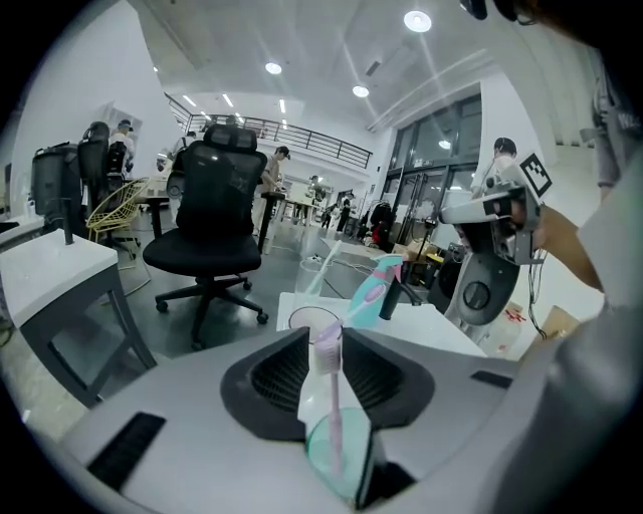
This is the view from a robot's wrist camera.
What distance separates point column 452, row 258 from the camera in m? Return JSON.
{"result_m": 1.55}
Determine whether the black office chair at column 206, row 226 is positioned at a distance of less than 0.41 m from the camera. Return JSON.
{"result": false}
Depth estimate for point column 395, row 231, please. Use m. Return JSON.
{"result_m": 4.13}
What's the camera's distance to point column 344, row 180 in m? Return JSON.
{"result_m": 5.78}
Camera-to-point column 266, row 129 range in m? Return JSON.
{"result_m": 4.42}
